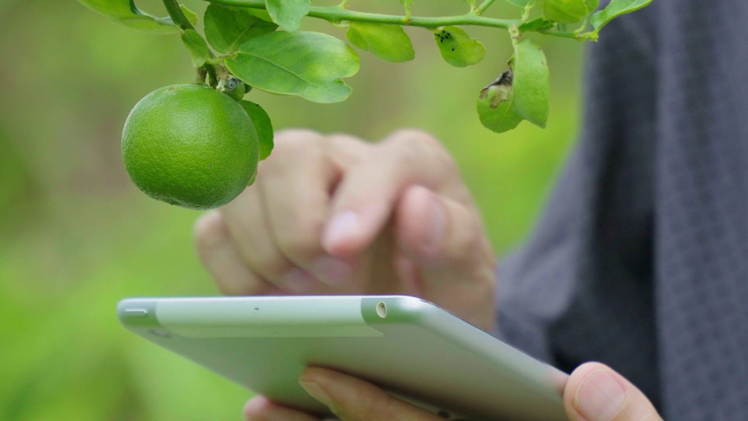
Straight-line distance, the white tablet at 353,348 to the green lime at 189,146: 5.8 in.
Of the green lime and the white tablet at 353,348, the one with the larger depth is the white tablet.
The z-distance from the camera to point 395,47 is 14.8 in.
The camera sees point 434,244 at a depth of 25.1 in.
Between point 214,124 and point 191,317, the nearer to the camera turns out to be point 214,124.
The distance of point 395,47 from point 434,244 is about 10.8 in.
